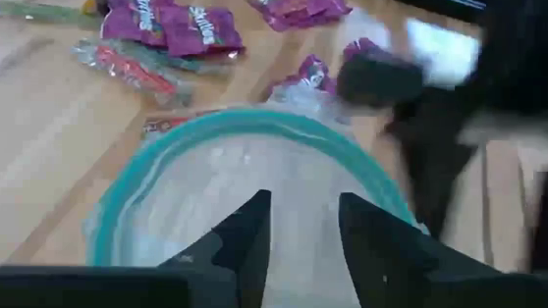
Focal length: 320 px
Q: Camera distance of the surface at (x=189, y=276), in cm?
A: 3.7cm
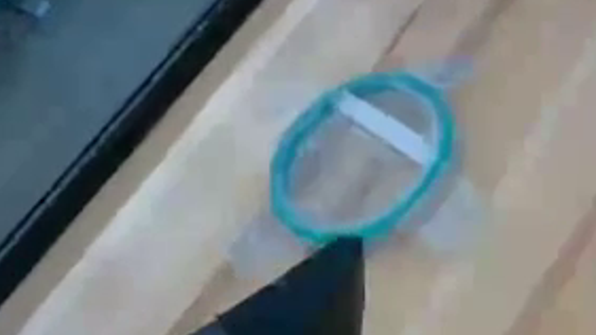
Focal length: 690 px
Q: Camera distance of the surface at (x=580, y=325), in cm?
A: 25.1cm
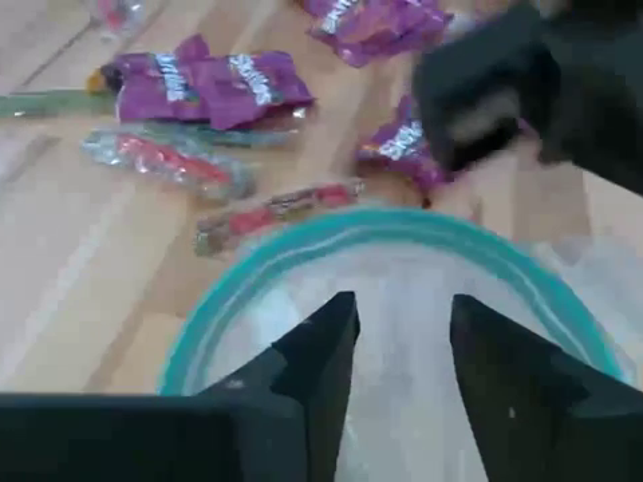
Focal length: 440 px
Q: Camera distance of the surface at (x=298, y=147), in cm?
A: 20.1cm
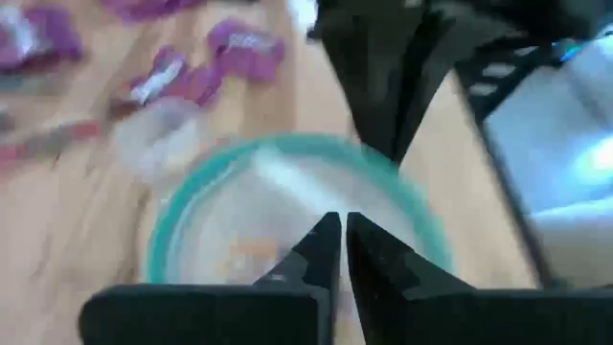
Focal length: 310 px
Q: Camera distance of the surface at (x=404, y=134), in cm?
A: 16.1cm
